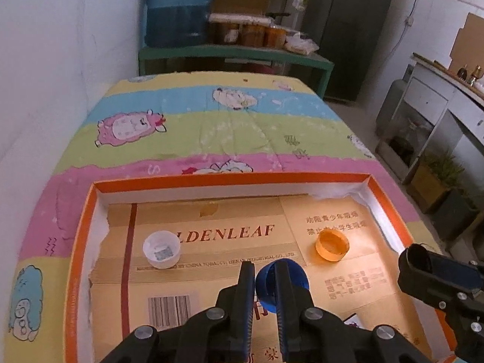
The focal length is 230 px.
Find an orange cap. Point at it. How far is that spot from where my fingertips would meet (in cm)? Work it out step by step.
Where the fingertips would meet: at (265, 268), depth ≈ 13.1 cm
Orange cap: at (332, 244), depth ≈ 20.8 cm
Ahead = object depth − fingertip depth = 20.8 − 13.1 = 7.7 cm
Right of the fingertips ≈ 6.2 cm
Down from the fingertips ≈ -0.1 cm
Straight-line distance = √(ahead² + right² + down²) = √(7.7² + 6.2² + (-0.1)²) = 9.9 cm
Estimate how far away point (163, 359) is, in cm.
6.3
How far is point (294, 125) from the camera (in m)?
0.372
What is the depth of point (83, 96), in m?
0.287
